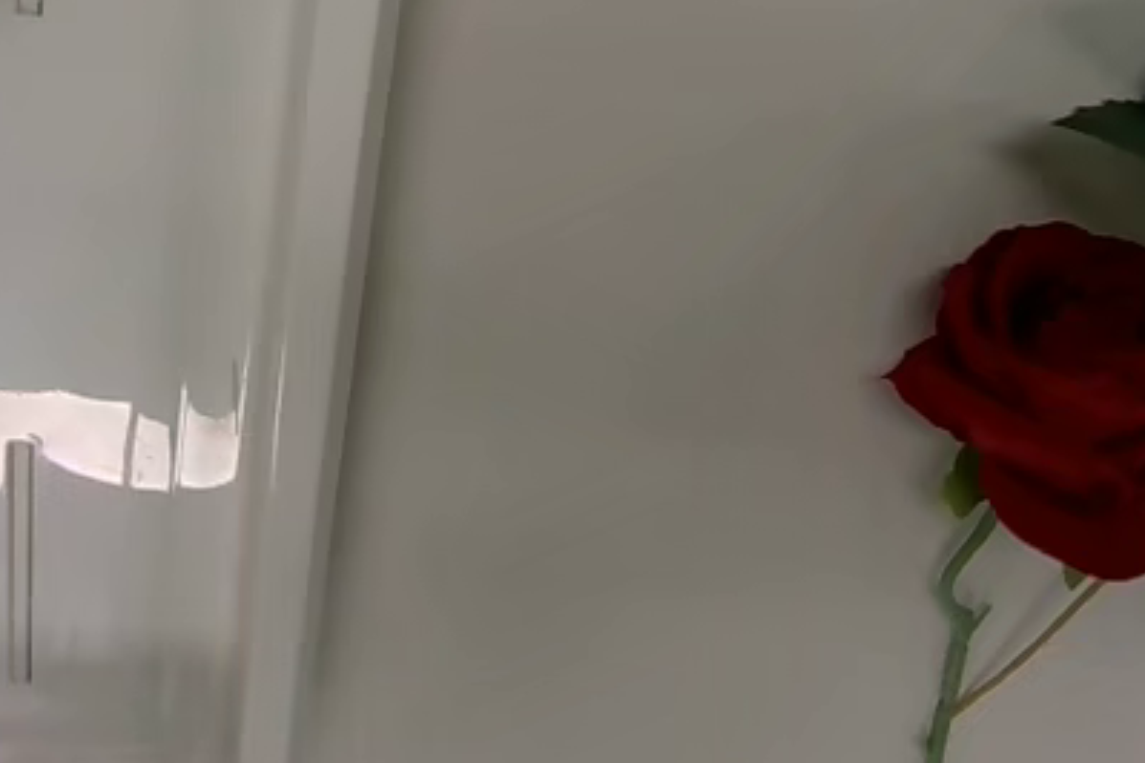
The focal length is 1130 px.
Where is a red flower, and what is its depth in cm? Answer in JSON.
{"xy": [1074, 385], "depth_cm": 27.6}
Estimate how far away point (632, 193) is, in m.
0.29
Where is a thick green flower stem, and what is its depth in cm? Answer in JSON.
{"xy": [959, 623], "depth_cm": 38.0}
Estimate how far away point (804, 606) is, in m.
0.36
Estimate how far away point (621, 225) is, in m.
0.29
